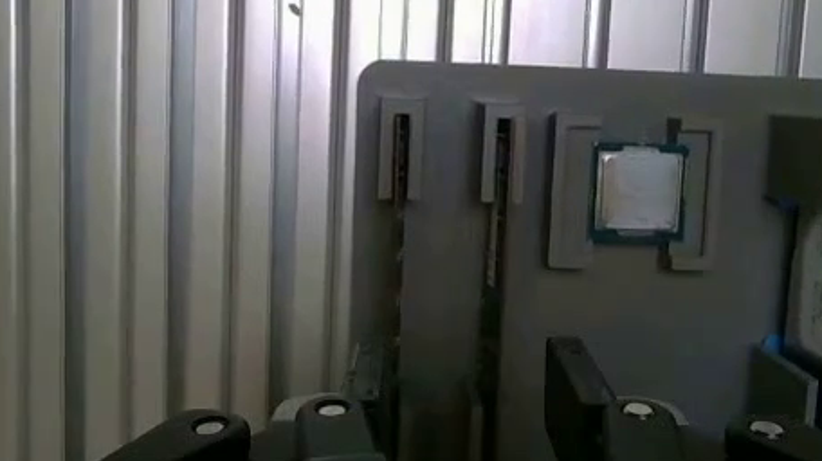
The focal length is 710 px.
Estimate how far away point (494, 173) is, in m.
0.252
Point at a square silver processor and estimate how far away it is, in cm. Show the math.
Position in the image: (640, 177)
Endpoints: (636, 231), (641, 146)
Apparent size = √((641 - 636)² + (231 - 146)²) = 85 px
Physical size ≈ 3.2 cm
Depth = focal length · physical size / apparent size = 710 · 3.2 / 85 = 26.7 cm
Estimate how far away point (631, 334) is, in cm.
28.0
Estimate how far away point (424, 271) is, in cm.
27.3
